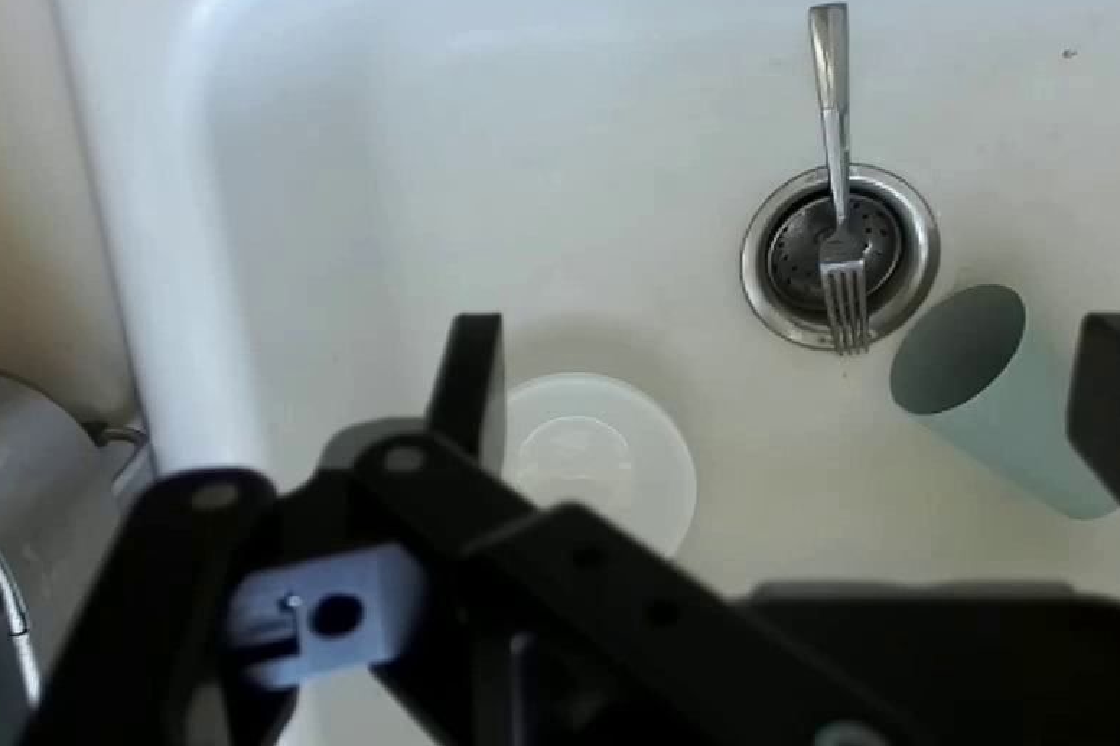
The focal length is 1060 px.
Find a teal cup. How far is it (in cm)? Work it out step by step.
Location: (1009, 414)
Opposite edges: (983, 463), (1059, 350)
Size in the image = √((1059 − 983)² + (463 − 350)²) = 136 px
True size ≈ 7.4 cm
Distance = focal length × true size ÷ size in the image = 1060 × 7.4 ÷ 136 = 57.7 cm
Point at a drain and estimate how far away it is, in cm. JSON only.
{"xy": [798, 257], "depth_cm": 59.1}
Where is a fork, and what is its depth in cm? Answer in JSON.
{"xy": [839, 178], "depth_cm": 57.4}
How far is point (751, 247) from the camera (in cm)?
58.7
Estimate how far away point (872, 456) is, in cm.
62.3
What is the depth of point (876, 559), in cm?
63.9
